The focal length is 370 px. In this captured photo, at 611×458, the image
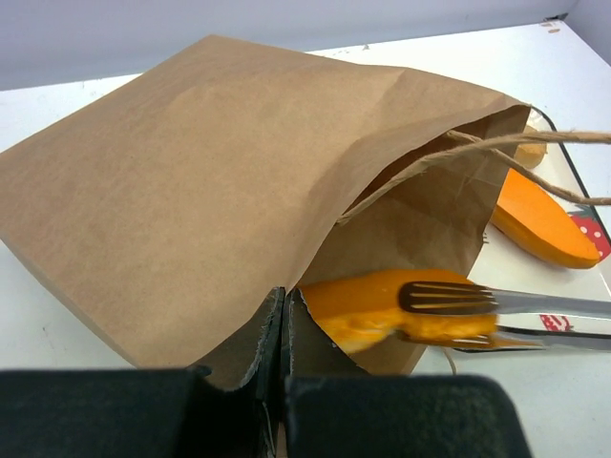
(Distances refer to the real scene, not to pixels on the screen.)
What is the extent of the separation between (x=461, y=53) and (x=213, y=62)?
1.568 ft

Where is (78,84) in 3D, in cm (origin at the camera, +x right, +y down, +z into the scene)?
(-29.6, -18.8, 46.8)

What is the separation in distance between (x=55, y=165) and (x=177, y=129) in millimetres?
88

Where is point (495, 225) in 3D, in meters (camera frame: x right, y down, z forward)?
(0.219, -0.008, 0.439)

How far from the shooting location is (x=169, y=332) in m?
0.177

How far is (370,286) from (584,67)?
69.0 centimetres

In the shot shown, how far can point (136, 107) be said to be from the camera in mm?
284

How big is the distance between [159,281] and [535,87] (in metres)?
0.659

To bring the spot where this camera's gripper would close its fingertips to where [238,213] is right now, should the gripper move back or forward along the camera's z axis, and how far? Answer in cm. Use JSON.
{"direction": "forward", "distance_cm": 5.9}

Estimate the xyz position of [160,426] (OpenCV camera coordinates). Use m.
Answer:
(-0.012, 0.016, 0.030)

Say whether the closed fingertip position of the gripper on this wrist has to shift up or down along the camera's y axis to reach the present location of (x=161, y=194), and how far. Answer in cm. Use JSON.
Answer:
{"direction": "up", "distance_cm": 4.8}

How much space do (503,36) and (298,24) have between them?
1.255 feet

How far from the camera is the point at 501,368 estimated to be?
1.206ft

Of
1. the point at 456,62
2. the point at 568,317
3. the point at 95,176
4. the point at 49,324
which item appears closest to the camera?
the point at 95,176

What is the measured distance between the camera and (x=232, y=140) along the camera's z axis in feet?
0.795

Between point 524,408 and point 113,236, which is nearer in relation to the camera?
point 113,236

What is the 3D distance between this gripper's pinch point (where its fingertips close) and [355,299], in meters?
0.093

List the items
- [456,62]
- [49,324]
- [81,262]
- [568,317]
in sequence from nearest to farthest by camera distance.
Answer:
[81,262] → [49,324] → [568,317] → [456,62]

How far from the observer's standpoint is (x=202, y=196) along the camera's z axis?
22.1cm

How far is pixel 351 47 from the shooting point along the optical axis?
0.579m

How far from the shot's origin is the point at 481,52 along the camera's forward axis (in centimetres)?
62.6

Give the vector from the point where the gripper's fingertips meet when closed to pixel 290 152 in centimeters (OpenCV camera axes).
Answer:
(-0.4, -7.2, 7.5)

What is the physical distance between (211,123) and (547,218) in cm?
36.8

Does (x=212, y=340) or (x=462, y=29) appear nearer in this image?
(x=212, y=340)

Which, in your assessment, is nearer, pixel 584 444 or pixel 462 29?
pixel 584 444

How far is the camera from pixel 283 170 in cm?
21.7

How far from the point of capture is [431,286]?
234 millimetres
